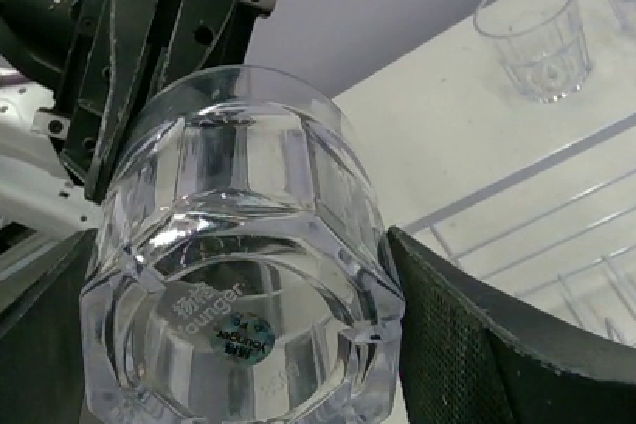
What's the remaining forward stroke to the rack at (605, 232)?

The rack at (605, 232) lies ahead of the gripper tips, along the gripper axis, by 153 mm.

Looking at the image, does the rack at (605, 232) sit to the right of the end effector?

yes

